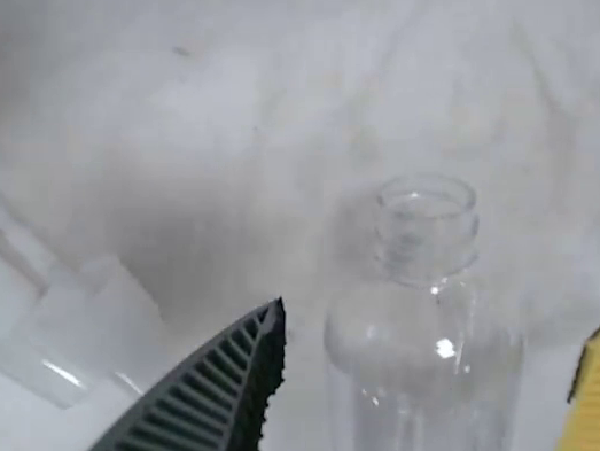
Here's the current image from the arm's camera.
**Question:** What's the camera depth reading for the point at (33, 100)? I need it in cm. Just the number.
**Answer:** 11.5

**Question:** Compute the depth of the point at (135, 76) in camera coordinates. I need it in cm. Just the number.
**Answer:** 11.1

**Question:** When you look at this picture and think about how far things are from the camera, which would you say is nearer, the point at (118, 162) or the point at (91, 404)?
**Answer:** point at (118, 162)

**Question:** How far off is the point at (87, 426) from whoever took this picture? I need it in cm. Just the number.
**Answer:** 16.2

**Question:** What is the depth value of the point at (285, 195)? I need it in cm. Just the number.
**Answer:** 12.2

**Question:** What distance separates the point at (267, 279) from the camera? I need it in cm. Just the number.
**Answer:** 13.4

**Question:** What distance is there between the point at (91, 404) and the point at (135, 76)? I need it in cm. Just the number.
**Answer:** 10.0

